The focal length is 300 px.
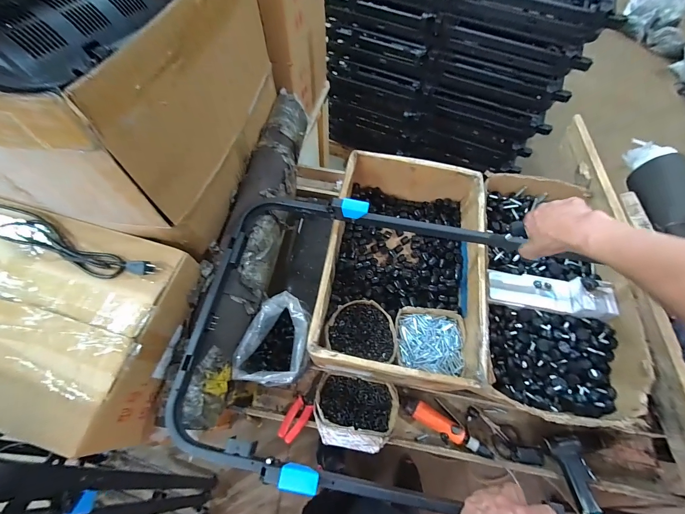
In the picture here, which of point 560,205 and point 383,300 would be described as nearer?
point 560,205

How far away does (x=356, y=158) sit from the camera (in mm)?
776

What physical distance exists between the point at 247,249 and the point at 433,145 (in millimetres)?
1224

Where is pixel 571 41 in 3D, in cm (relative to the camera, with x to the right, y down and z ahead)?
(75.2, -70.8, 99.4)

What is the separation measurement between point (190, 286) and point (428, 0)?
1.27m

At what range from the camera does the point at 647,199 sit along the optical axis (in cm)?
81.7

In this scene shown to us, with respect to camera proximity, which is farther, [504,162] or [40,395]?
[504,162]

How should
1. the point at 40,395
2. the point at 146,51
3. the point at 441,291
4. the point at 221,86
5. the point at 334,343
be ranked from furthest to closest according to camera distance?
the point at 441,291, the point at 334,343, the point at 221,86, the point at 40,395, the point at 146,51

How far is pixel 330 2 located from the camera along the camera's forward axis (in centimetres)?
123.6

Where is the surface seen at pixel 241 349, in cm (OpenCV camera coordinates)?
(-20.1, 18.5, 60.1)

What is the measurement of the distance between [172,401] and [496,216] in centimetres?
87.6

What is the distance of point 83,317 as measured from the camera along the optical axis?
0.50 meters

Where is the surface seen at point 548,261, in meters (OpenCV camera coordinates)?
(0.546, 0.013, 0.802)

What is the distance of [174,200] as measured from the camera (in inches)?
21.44

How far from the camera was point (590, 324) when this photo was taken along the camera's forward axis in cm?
71.2

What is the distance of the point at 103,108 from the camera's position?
0.37 m

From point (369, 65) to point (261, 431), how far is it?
1629 mm

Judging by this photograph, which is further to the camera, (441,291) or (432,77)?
(432,77)

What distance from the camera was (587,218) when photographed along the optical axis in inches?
17.36

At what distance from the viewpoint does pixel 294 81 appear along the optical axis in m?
0.87

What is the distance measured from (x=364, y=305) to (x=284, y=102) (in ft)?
1.95

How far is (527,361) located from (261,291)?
0.63m

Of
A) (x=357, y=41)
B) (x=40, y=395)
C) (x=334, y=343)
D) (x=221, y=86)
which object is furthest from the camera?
(x=357, y=41)
